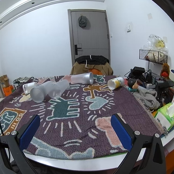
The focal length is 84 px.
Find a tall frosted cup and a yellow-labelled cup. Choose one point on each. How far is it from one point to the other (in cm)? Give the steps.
Tall frosted cup: pixel (81, 78), depth ≈ 55.5 cm
Yellow-labelled cup: pixel (115, 82), depth ≈ 43.5 cm
Gap across the image ≈ 18.6 cm
Depth gap = 55.5 - 43.5 = 12.0 cm
Straight-line distance = √(gap across the image² + depth gap²) = √(18.6² + 12.0²) = 22.1 cm
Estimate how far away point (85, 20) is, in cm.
125.1
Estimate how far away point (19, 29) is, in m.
1.367
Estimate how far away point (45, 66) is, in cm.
183.3
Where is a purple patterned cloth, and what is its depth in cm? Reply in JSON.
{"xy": [73, 105], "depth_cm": 36.0}
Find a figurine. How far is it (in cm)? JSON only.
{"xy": [133, 85], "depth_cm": 37.4}
